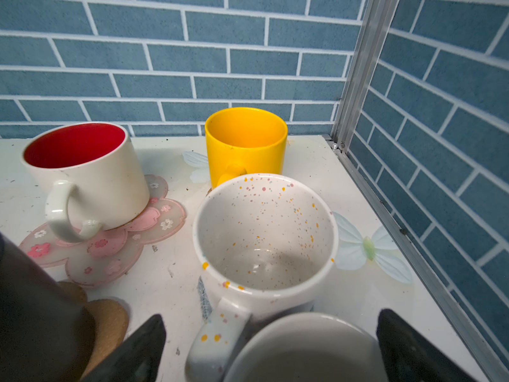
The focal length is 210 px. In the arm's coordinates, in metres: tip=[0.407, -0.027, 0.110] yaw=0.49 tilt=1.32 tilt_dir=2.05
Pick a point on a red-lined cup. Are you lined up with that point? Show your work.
Red-lined cup: pixel (109, 182)
Where the gripper would land if lowered vertically: (259, 376)
Error right in the image: about -0.152 m
Error up in the image: about 0.124 m
Image right, in the arm's axes = (cos(yaw), sin(yaw)) = (cos(0.49), sin(0.49)) = (0.882, 0.471)
Image up, in the arm's axes = (-sin(yaw), cos(yaw)) = (-0.471, 0.882)
Move = error right * image right + error up * image up = -0.152 * (0.882, 0.471) + 0.124 * (-0.471, 0.882) = (-0.192, 0.038) m
Target = tip + move = (0.407, -0.027) + (-0.192, 0.038) = (0.215, 0.011) m
Distance to move = sqrt((-0.192)^2 + 0.038^2) = 0.196 m
Lined up (within 0.02 m)? 0.196 >= 0.02, so no
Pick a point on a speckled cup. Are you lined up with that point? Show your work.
Speckled cup: pixel (266, 242)
Where the gripper would land if lowered vertically: (259, 376)
Error right in the image: about 0.003 m
Error up in the image: about 0.098 m
Image right, in the arm's axes = (cos(yaw), sin(yaw)) = (cos(0.49), sin(0.49)) = (0.882, 0.471)
Image up, in the arm's axes = (-sin(yaw), cos(yaw)) = (-0.471, 0.882)
Move = error right * image right + error up * image up = 0.003 * (0.882, 0.471) + 0.098 * (-0.471, 0.882) = (-0.044, 0.088) m
Target = tip + move = (0.407, -0.027) + (-0.044, 0.088) = (0.363, 0.061) m
Distance to move = sqrt((-0.044)^2 + 0.088^2) = 0.098 m
Lined up (within 0.02 m)? 0.098 >= 0.02, so no
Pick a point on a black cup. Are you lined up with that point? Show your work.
Black cup: pixel (26, 333)
Where the gripper would land if lowered vertically: (259, 376)
Error right in the image: about -0.121 m
Error up in the image: about 0.000 m
Image right, in the arm's axes = (cos(yaw), sin(yaw)) = (cos(0.49), sin(0.49)) = (0.882, 0.471)
Image up, in the arm's axes = (-sin(yaw), cos(yaw)) = (-0.471, 0.882)
Move = error right * image right + error up * image up = -0.121 * (0.882, 0.471) + 0.000 * (-0.471, 0.882) = (-0.107, -0.057) m
Target = tip + move = (0.407, -0.027) + (-0.107, -0.057) = (0.300, -0.084) m
Distance to move = sqrt((-0.107)^2 + (-0.057)^2) = 0.121 m
Lined up (within 0.02 m)? 0.121 >= 0.02, so no
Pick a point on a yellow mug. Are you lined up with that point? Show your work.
Yellow mug: pixel (247, 133)
Where the gripper would land if lowered vertically: (259, 376)
Error right in the image: about -0.025 m
Error up in the image: about 0.200 m
Image right, in the arm's axes = (cos(yaw), sin(yaw)) = (cos(0.49), sin(0.49)) = (0.882, 0.471)
Image up, in the arm's axes = (-sin(yaw), cos(yaw)) = (-0.471, 0.882)
Move = error right * image right + error up * image up = -0.025 * (0.882, 0.471) + 0.200 * (-0.471, 0.882) = (-0.116, 0.165) m
Target = tip + move = (0.407, -0.027) + (-0.116, 0.165) = (0.291, 0.138) m
Distance to move = sqrt((-0.116)^2 + 0.165^2) = 0.202 m
Lined up (within 0.02 m)? 0.202 >= 0.02, so no
